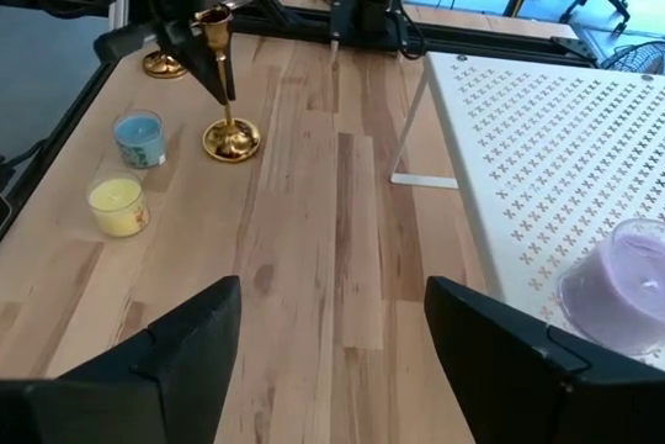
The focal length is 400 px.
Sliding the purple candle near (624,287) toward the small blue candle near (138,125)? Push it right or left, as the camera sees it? Left
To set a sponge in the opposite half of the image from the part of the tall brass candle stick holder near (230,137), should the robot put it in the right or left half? Right
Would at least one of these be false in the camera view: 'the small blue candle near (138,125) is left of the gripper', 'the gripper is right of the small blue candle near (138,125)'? No
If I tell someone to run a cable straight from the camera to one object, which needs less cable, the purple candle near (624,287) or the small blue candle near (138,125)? The purple candle
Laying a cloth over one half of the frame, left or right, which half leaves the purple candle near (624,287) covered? Right
